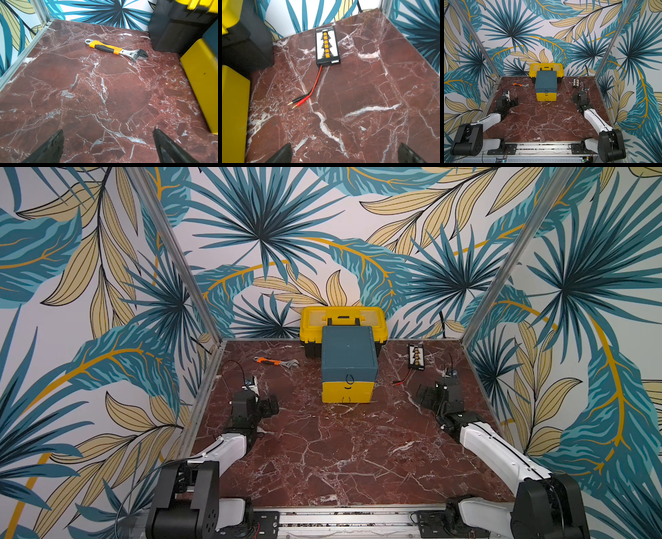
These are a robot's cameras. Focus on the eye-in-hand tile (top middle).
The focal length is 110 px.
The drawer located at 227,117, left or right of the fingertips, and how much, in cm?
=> 22.7 cm to the left to line up with the drawer located at 227,117.
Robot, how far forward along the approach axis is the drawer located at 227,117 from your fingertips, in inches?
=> Roughly 3.8 in ahead of the tips.
